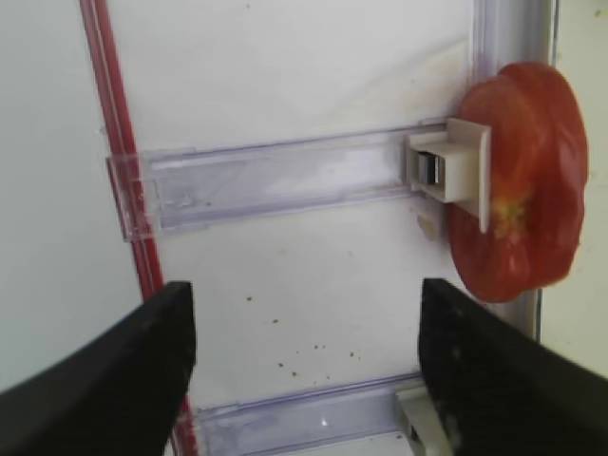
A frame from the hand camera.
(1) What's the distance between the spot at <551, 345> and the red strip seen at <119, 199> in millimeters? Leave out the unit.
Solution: 242
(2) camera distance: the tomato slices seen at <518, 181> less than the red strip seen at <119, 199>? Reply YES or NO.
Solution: YES
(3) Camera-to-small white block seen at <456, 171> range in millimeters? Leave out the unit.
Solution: 181
